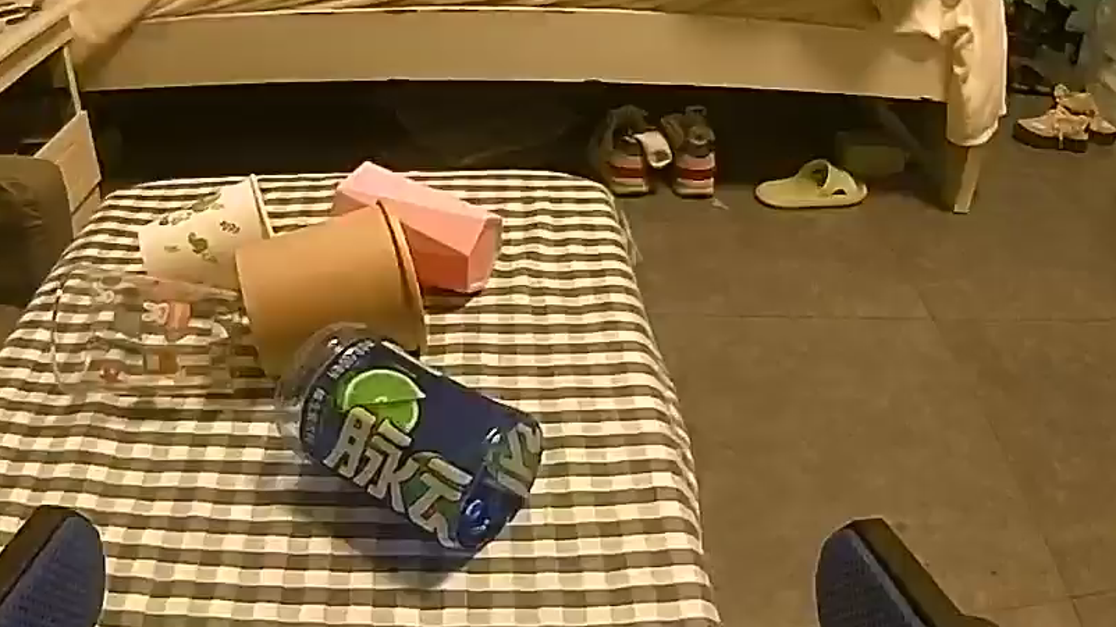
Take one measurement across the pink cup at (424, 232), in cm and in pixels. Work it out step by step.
Physical span: about 10.7 cm
Opposite edges: (337, 191), (493, 264)
Span in the image = sqrt((493 - 337)^2 + (264 - 191)^2) = 172 px
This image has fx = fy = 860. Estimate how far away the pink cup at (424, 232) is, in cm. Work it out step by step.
Distance from the camera = focal length * physical span / span in the image = 860 * 10.7 / 172 = 53.5 cm
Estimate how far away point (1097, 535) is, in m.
0.908
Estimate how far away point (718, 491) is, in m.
1.060
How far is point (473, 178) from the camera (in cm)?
66.7
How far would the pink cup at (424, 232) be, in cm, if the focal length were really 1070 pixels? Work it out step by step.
Distance from the camera = focal length * physical span / span in the image = 1070 * 10.7 / 172 = 66.6 cm
